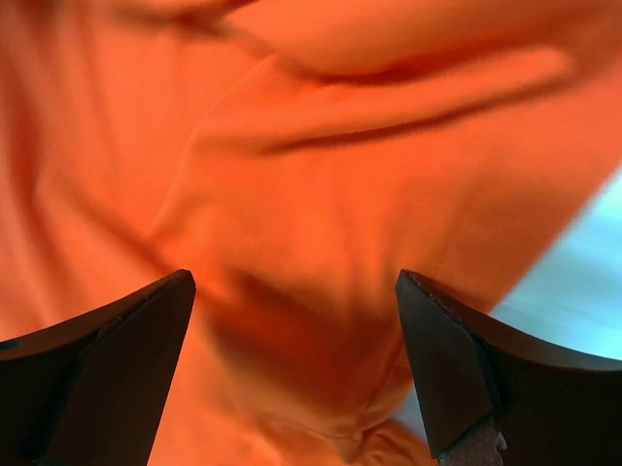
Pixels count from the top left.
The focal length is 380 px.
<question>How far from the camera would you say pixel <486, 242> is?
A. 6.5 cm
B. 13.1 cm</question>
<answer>B. 13.1 cm</answer>
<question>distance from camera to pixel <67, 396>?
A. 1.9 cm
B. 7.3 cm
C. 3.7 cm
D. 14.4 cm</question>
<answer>B. 7.3 cm</answer>
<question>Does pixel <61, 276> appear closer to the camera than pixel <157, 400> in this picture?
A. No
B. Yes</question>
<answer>A. No</answer>
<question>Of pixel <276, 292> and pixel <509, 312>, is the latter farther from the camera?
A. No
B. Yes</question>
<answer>A. No</answer>
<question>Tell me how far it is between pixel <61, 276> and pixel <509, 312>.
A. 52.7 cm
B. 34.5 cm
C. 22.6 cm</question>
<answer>C. 22.6 cm</answer>
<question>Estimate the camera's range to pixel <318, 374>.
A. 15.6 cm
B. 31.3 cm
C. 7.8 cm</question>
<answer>A. 15.6 cm</answer>
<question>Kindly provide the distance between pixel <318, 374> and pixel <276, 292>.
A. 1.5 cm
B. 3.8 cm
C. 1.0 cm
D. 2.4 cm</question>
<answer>B. 3.8 cm</answer>
